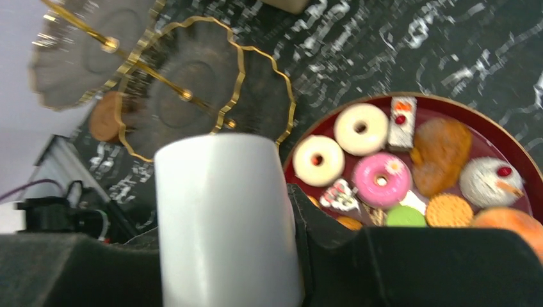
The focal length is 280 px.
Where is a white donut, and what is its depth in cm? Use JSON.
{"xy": [362, 115], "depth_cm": 36.4}
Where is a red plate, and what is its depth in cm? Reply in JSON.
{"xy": [494, 143], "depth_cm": 31.8}
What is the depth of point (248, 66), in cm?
47.1
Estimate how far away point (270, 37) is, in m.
0.493
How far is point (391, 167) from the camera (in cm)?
33.0
